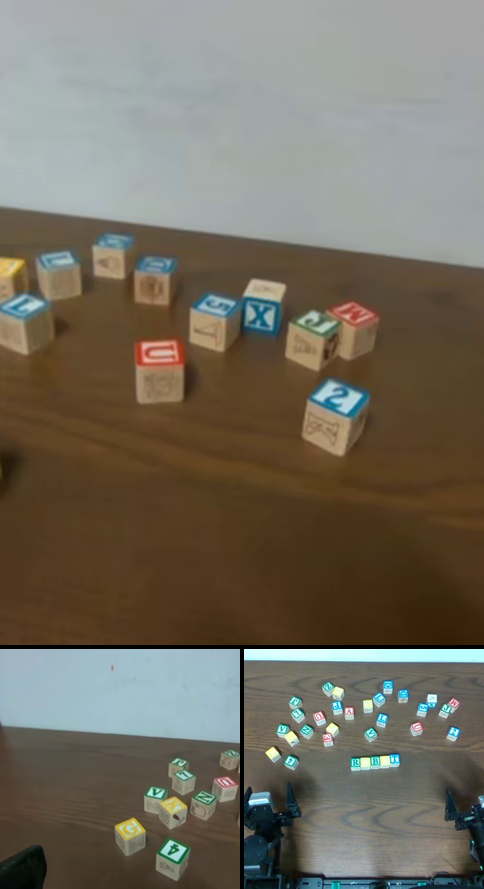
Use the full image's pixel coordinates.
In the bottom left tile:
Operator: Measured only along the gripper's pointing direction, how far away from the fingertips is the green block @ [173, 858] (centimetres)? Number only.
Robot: 12.0
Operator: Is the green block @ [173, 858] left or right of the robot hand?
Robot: right
